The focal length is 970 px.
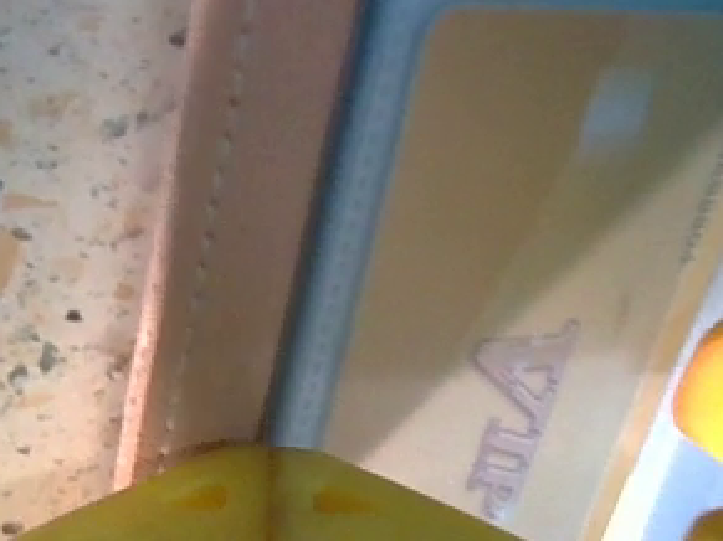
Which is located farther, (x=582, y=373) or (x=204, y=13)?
(x=582, y=373)

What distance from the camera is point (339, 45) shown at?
0.08 meters

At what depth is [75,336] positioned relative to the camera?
3.27 inches

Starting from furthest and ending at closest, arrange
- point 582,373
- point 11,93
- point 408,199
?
point 582,373 > point 408,199 > point 11,93

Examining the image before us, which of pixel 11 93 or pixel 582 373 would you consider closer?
pixel 11 93

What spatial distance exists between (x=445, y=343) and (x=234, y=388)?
2.3 centimetres

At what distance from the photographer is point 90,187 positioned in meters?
0.08

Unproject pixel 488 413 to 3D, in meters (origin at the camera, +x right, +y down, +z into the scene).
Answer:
(0.014, 0.015, 0.112)

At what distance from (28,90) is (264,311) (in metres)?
0.03

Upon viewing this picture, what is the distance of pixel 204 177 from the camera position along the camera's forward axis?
80 mm

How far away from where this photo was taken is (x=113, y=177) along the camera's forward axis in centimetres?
7.7

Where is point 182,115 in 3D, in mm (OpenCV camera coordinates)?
(-15, -13, 78)

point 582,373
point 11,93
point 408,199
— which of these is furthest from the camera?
point 582,373

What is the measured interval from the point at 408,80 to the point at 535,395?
48 millimetres

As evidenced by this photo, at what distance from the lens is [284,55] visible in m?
0.08

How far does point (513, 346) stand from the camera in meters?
0.11

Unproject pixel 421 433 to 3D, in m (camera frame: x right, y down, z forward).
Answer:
(0.006, 0.017, 0.106)

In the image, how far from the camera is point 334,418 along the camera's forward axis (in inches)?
3.83

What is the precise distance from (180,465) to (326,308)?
0.02 meters

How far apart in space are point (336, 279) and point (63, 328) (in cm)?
2.4

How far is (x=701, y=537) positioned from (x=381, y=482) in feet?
0.10

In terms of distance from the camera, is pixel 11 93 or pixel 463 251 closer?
pixel 11 93

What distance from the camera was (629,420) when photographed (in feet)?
0.43
